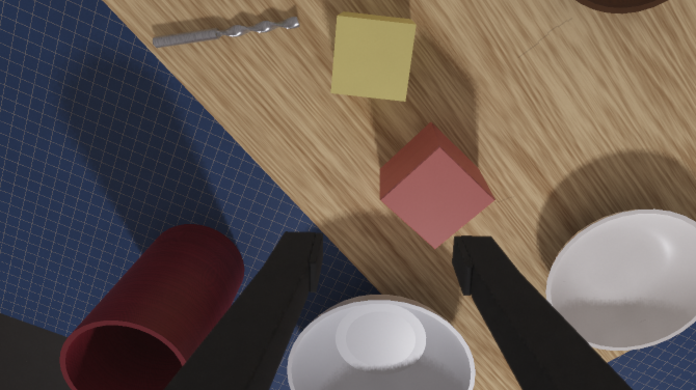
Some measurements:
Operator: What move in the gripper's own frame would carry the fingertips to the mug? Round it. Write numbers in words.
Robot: Left: twelve centimetres, down: eight centimetres, forward: eight centimetres
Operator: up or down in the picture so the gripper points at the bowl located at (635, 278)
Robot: Down
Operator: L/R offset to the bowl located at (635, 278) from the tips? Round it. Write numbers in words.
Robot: Right: eighteen centimetres
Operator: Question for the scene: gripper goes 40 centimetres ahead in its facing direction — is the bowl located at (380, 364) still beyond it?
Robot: No
